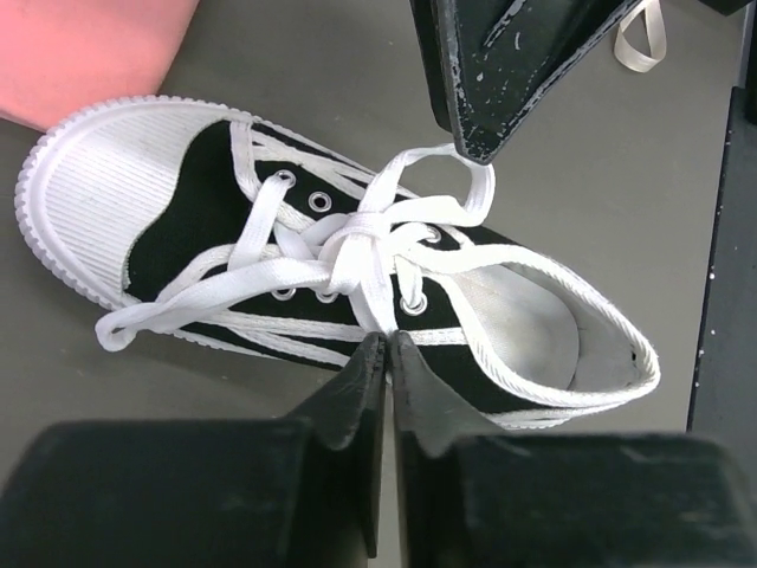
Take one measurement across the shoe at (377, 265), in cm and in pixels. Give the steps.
Real size ~ 21.5 cm
Edge pixels: (17, 196), (621, 313)
Size in pixels = sqrt((621 - 17)**2 + (313 - 196)**2) = 615 px
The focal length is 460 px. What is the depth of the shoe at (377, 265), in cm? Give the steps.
Depth = focal length * real size / size in pixels = 460 * 21.5 / 615 = 16.1 cm
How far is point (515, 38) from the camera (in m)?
0.12
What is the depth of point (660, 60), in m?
0.32
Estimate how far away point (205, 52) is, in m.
0.21
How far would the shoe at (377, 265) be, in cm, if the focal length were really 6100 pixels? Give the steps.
Depth = focal length * real size / size in pixels = 6100 * 21.5 / 615 = 213.3 cm
